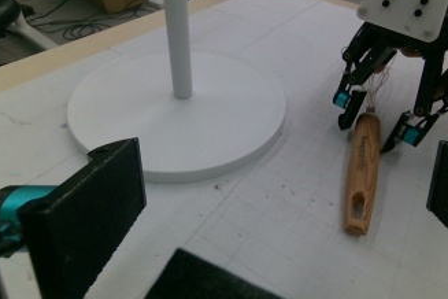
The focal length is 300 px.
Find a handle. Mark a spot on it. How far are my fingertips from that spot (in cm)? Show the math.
Where the fingertips would meet: pixel (281, 154), depth ≈ 11.4 cm
Handle: pixel (362, 169), depth ≈ 23.4 cm
Ahead = object depth - fingertip depth = 23.4 - 11.4 = 12.0 cm
Right of the fingertips ≈ 7.4 cm
Down from the fingertips ≈ 2.0 cm
Straight-line distance = √(ahead² + right² + down²) = √(12.0² + 7.4² + 2.0²) = 14.2 cm
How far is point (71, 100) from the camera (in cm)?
27.9
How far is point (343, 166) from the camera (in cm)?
26.2
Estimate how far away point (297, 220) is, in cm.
21.7
